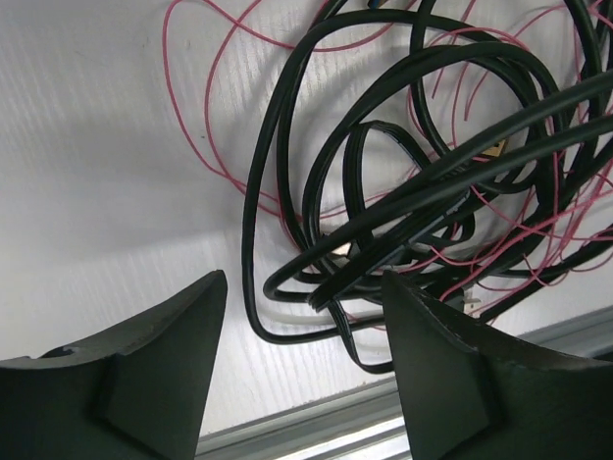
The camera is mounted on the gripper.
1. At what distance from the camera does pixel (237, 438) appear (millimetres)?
240 mm
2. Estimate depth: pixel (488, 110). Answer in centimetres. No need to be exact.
20 cm
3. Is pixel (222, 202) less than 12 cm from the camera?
nope
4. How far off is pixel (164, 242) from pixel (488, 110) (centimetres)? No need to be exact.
18 cm
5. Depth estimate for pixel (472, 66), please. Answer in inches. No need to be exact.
7 in
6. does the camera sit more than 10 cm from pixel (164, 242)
yep
